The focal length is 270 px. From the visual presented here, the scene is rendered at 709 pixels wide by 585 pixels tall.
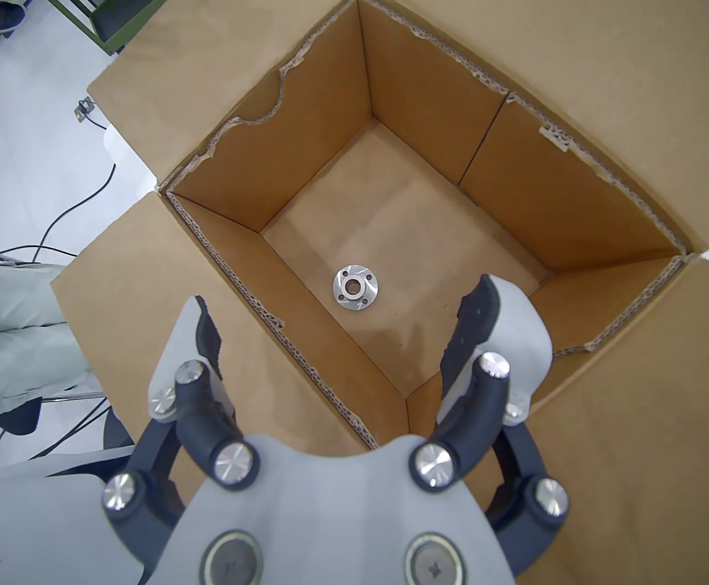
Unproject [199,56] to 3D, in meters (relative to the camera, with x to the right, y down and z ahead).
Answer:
(-0.119, -0.185, 0.207)

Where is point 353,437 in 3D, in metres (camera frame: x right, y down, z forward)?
(0.006, 0.101, 0.168)

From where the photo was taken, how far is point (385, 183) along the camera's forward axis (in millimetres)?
332

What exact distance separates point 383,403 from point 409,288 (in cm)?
13.6

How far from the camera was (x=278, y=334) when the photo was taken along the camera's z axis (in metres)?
0.190

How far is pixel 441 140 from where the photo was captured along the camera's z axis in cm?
26.7

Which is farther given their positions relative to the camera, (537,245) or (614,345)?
(537,245)

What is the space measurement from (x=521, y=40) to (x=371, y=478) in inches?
9.60

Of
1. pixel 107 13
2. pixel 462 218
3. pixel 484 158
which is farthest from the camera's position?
pixel 107 13

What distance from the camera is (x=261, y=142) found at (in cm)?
24.7

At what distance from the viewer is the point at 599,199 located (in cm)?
16.6

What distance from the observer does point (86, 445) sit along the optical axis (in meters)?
1.087

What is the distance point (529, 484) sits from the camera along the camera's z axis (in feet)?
0.201

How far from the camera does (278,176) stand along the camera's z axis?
30.2 cm

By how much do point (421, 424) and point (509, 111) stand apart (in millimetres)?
258

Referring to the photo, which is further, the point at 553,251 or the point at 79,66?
the point at 79,66

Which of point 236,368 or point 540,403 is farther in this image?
point 236,368

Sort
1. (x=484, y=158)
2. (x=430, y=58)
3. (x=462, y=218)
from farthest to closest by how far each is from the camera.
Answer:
(x=462, y=218) > (x=484, y=158) > (x=430, y=58)

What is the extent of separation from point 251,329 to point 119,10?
2017 millimetres

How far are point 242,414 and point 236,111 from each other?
230 mm

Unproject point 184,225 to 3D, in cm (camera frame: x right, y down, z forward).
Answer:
(-12.9, -4.5, 21.2)

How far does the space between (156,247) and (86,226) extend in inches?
59.78

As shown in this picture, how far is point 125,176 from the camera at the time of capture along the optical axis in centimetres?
42.2
